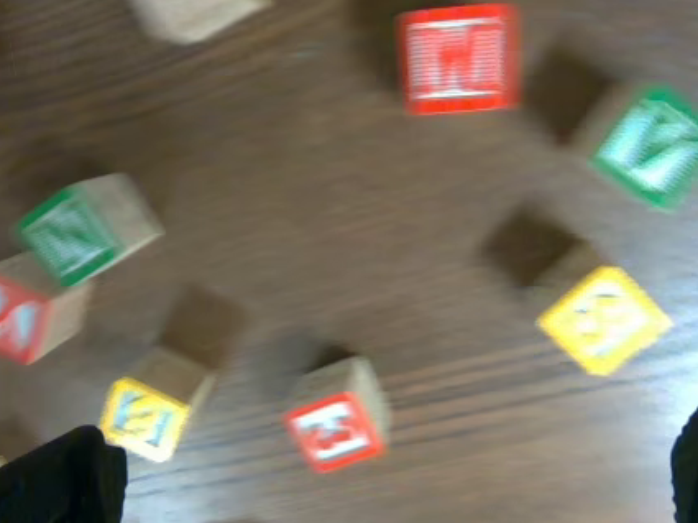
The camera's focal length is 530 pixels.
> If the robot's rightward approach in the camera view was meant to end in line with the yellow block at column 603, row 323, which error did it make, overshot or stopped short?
stopped short
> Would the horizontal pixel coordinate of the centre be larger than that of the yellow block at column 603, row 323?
no
